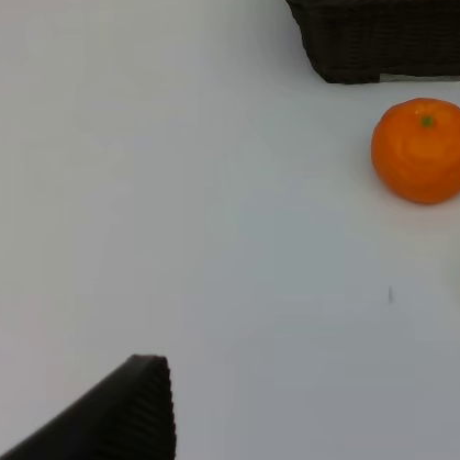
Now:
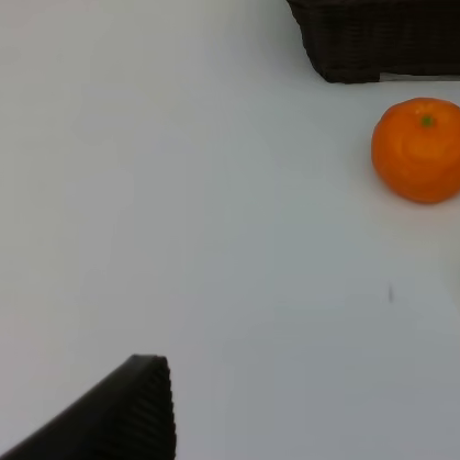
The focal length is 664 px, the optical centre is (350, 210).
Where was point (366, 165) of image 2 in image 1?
[366, 165]
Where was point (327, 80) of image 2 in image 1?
[327, 81]
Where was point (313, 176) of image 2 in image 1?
[313, 176]
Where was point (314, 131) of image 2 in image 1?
[314, 131]
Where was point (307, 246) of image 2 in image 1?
[308, 247]
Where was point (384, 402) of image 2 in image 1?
[385, 403]
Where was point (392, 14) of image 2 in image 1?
[392, 15]
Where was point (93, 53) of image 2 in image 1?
[93, 53]
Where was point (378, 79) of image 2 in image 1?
[378, 80]
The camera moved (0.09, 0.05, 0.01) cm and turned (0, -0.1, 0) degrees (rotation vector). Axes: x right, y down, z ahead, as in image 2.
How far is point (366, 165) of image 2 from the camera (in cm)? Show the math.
In image 1: (366, 165)
Lens distortion: small
With the camera's turn undone = (366, 165) rotated by (0, 0.1, 0) degrees = (367, 165)
Shift in x = 367 − 366 = 1 px, too small to triangulate
Depth by eye ≈ 45.5 cm
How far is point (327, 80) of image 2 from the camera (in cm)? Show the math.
In image 1: (327, 81)
Lens distortion: small
With the camera's turn undone = (327, 81) rotated by (0, 0.1, 0) degrees = (328, 81)
Shift in x = 328 − 327 = 1 px, too small to triangulate
Depth by eye ≈ 50.4 cm
